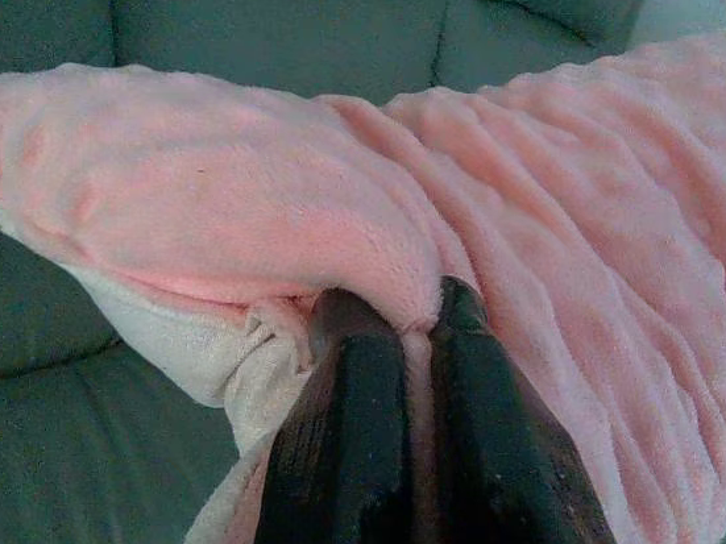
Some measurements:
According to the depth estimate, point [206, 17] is 595 mm from the camera.
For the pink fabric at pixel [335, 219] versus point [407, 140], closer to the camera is the pink fabric at pixel [335, 219].
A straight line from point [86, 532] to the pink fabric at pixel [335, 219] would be 389 mm long.
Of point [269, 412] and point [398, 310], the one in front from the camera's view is point [398, 310].
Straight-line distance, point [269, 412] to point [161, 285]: 38 mm.
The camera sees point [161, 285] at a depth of 120 mm.
